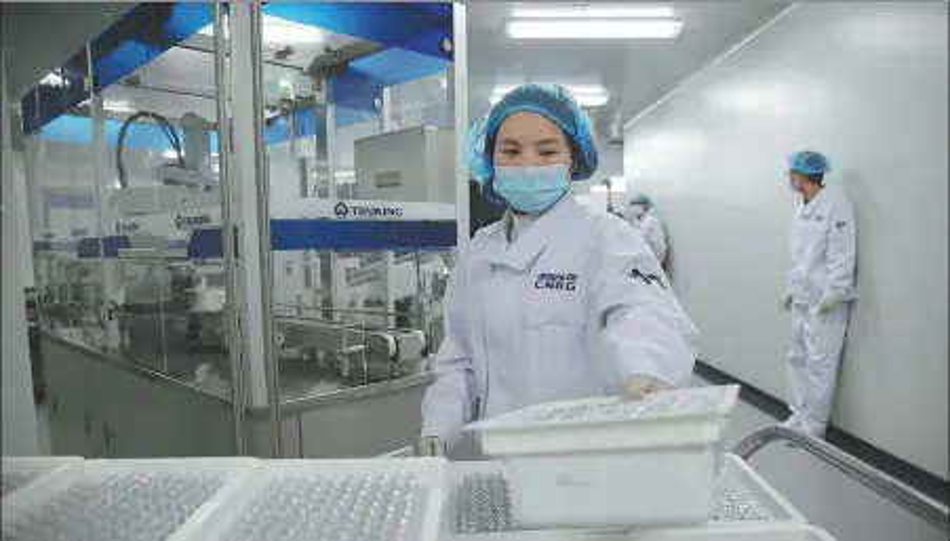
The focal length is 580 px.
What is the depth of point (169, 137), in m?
2.120
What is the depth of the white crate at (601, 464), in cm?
52.1
